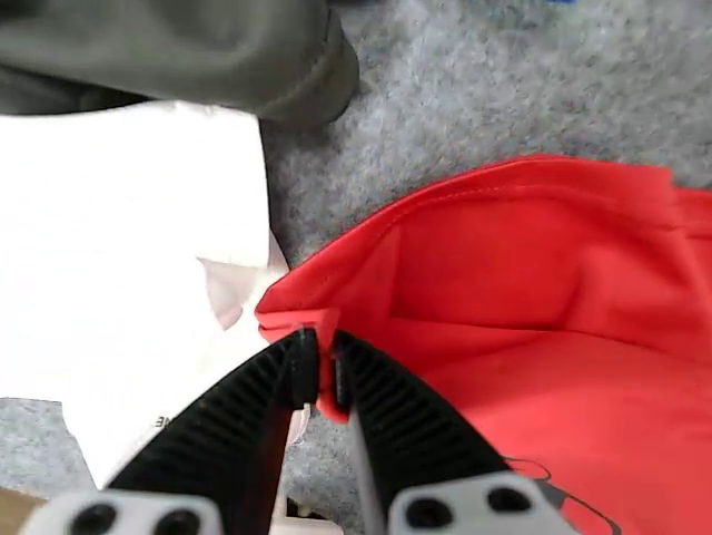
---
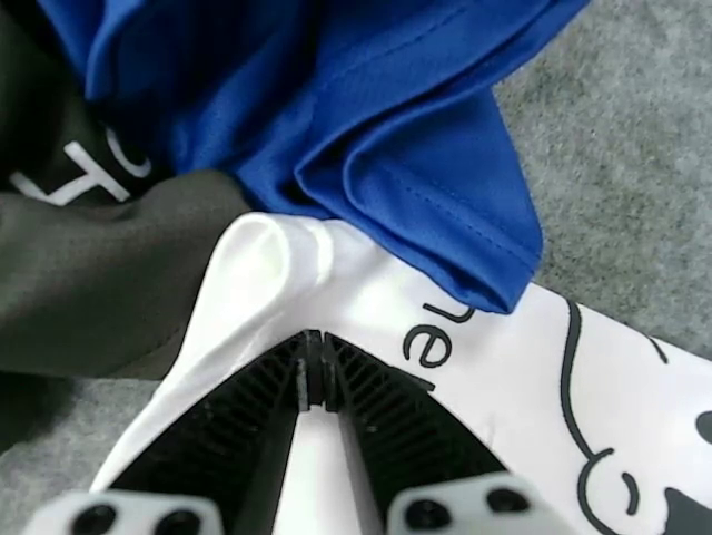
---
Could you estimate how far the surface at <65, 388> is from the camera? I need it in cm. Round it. 13
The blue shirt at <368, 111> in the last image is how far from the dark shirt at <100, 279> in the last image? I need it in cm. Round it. 7
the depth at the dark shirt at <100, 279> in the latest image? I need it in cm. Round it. 10
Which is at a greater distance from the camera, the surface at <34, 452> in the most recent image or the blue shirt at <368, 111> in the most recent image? surface at <34, 452> in the most recent image
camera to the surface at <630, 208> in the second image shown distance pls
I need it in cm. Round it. 14
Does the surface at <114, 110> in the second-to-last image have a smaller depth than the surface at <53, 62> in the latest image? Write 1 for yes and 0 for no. 0
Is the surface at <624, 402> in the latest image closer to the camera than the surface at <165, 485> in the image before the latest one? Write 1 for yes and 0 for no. 0
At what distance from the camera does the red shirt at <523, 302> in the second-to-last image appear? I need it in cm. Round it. 18
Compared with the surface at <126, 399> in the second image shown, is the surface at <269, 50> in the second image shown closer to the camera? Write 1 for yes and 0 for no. 1
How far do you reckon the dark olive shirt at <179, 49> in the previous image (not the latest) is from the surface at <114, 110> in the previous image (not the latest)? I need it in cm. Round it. 5
